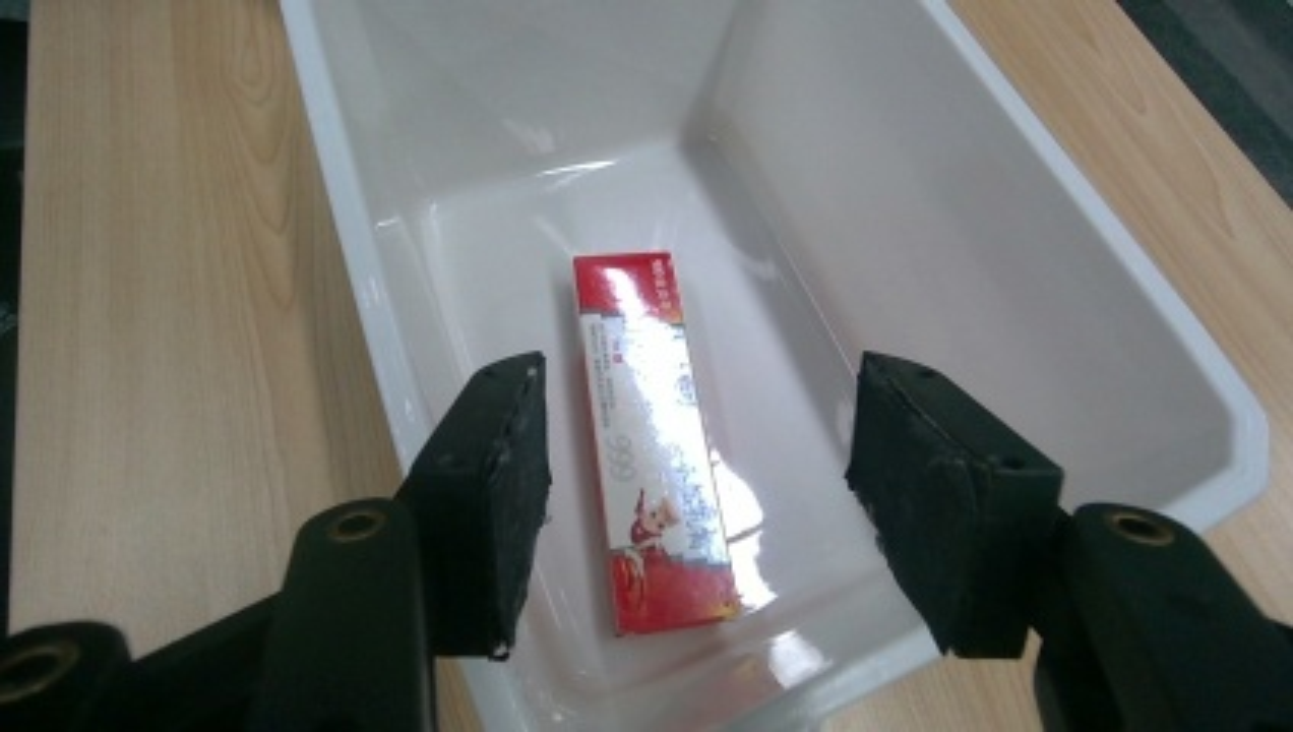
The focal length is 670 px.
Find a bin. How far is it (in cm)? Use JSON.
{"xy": [343, 230], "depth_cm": 14.5}
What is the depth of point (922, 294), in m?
0.24
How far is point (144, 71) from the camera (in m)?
0.32
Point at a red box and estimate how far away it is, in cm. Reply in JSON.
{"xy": [654, 443], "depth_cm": 24.0}
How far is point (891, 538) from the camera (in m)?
0.09
